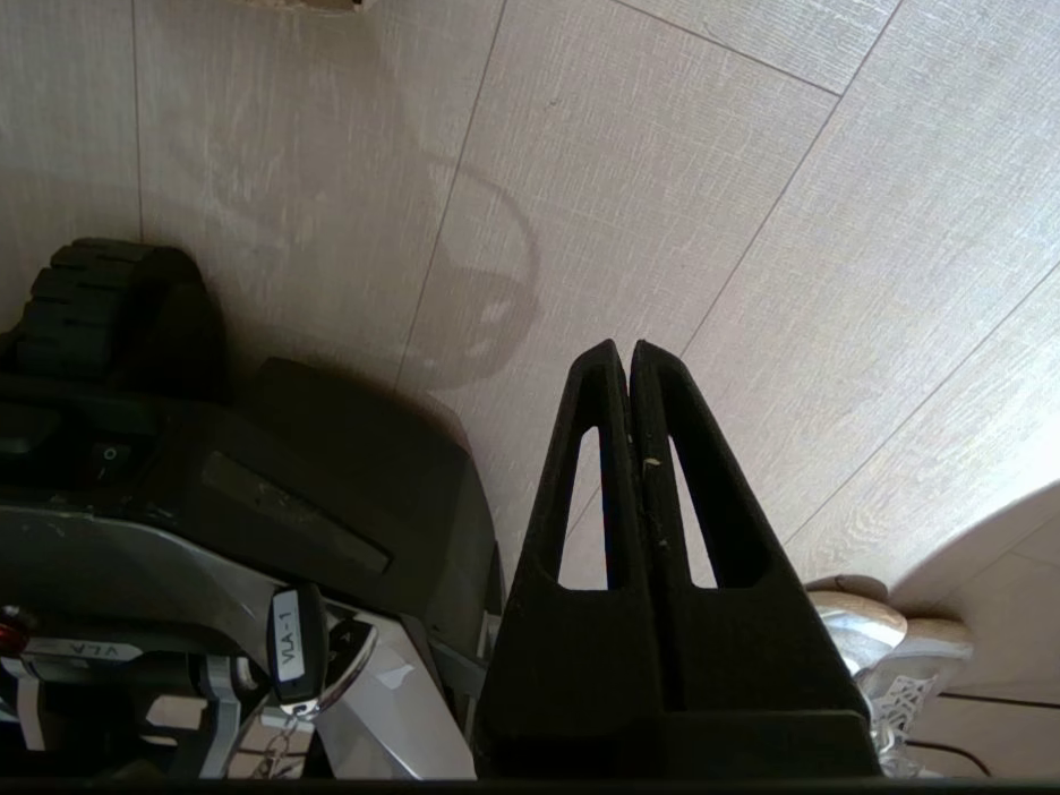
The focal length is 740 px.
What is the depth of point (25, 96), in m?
0.45
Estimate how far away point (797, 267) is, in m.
0.51
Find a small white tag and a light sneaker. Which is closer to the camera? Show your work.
Small white tag: pixel (283, 606), depth ≈ 35.8 cm
Light sneaker: pixel (862, 621), depth ≈ 71.5 cm
Depths: 35.8 < 71.5
Closer to the camera: small white tag
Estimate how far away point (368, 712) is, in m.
0.42
